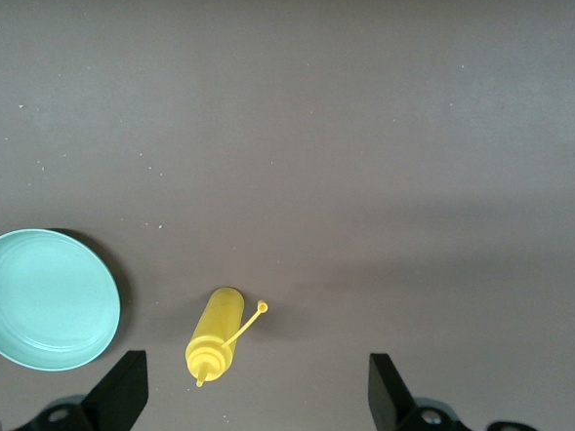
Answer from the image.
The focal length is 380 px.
Query: What's the as-the-crow-flies distance from the bottle at <217, 343> to point <529, 266>, in cm? Roughly is fine. Format: JSON
Result: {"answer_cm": 42}
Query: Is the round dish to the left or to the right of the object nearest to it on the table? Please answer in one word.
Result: Left
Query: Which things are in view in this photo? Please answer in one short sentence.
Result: A yellow squeeze bottle, a round turquoise dish and two black gripper fingers are in view on a grey surface.
Query: From the camera's point of view, is point <529, 266> or the bottle at <217, 343> farther away? Format: JSON
Result: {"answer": "point <529, 266>"}
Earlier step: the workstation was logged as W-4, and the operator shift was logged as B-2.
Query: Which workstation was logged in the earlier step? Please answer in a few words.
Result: Workstation W-4
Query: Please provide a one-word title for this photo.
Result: Tabletop
